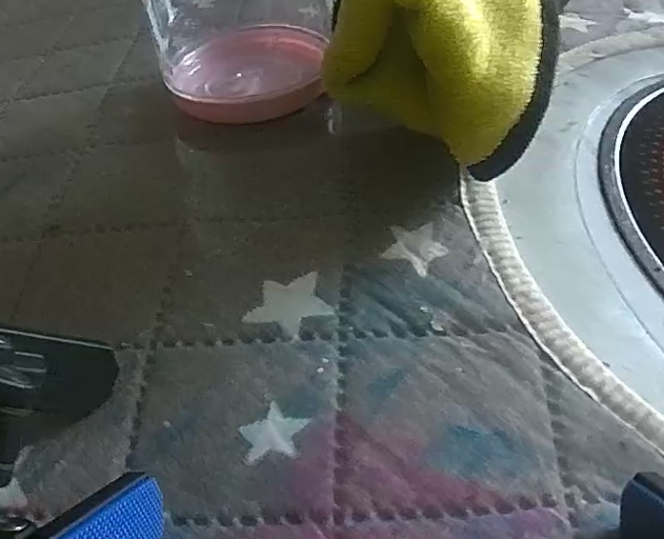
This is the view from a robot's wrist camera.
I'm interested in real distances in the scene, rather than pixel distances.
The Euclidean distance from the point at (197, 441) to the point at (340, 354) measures 4.2 centimetres.
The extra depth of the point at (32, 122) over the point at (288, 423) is 11.4 centimetres.
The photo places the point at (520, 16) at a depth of 18.6 centimetres.
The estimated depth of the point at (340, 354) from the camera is 17.7 centimetres.
